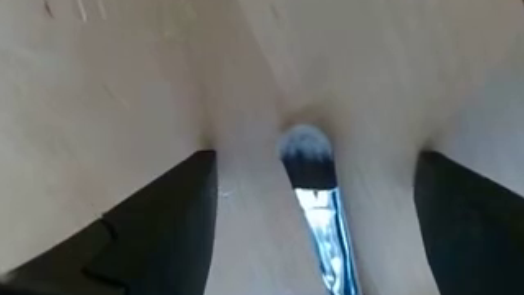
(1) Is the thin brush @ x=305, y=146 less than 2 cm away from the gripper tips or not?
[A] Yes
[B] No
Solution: [A]
